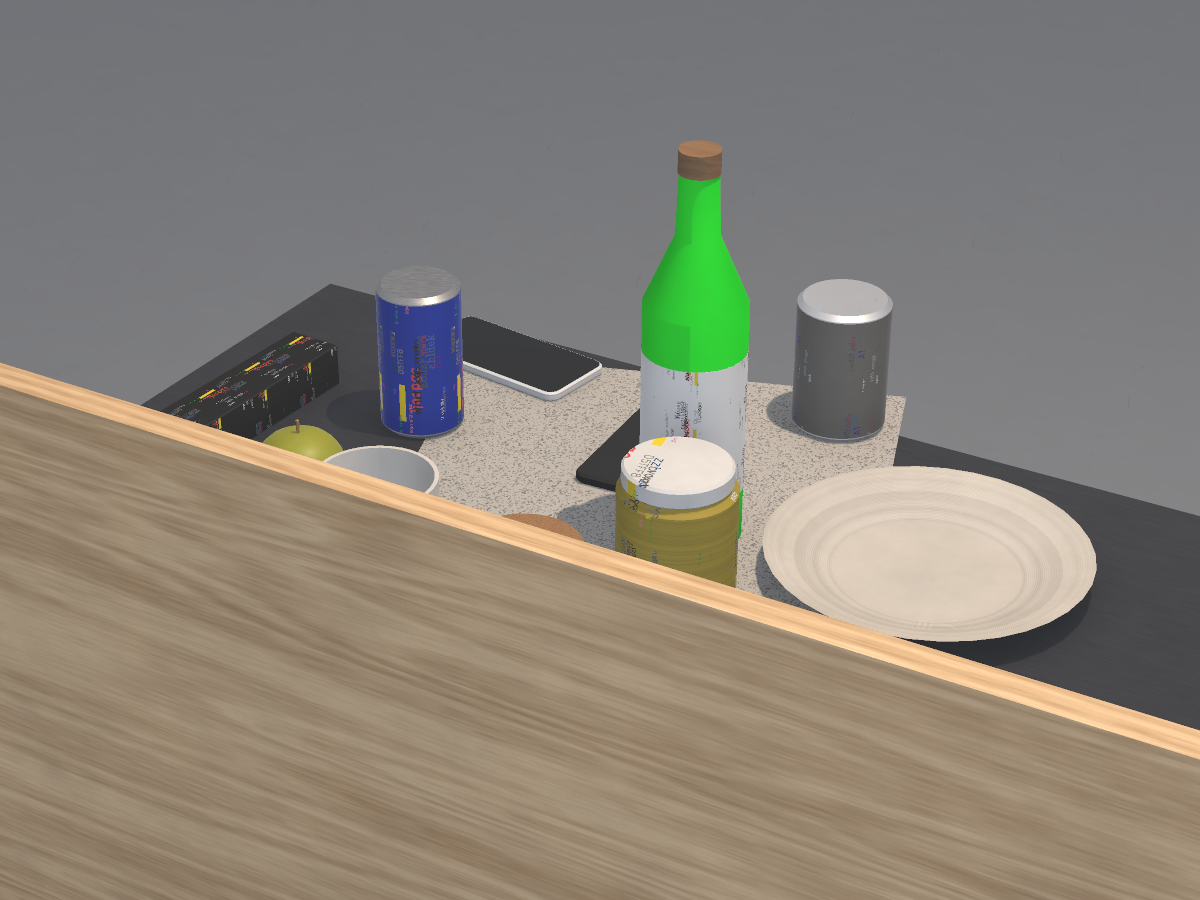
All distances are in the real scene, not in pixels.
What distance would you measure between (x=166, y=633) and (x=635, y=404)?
2.300 feet

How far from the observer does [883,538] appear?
1769 millimetres

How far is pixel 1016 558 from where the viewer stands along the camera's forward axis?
174.5 cm

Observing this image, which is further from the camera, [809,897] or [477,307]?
[477,307]

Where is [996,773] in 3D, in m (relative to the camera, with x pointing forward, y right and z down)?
(1.073, 0.176, 0.143)

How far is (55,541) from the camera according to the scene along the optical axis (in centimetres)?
133.4

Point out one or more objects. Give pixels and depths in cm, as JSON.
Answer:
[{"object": "plate", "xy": [929, 553], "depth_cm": 175.1}]

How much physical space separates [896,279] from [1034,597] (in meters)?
2.015

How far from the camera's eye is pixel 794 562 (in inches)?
67.73

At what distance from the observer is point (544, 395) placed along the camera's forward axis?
1.956 m

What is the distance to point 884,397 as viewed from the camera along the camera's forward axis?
1.903 metres

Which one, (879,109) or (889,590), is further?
(879,109)

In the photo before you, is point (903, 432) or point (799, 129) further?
point (799, 129)

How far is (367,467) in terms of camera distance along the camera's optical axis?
171.4 cm

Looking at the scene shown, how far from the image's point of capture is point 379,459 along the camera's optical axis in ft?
5.616

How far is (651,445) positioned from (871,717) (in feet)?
1.997

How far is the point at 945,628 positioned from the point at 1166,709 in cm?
15.8

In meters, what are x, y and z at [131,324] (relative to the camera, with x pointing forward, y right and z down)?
(3.524, -0.682, -0.183)
